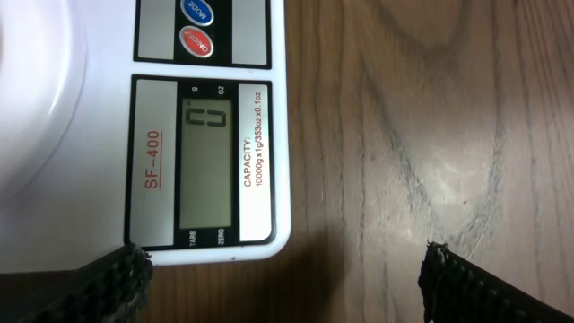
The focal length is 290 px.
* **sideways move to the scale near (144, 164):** Left by 5.4 cm
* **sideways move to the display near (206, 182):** Left by 3.1 cm
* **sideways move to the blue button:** Left by 3.7 cm
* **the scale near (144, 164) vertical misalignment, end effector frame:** Up by 2.2 cm
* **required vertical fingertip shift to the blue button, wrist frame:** Up by 7.4 cm
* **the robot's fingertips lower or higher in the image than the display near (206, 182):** Lower
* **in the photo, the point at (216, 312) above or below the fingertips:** Below
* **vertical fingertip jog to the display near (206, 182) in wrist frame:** Up by 1.4 cm
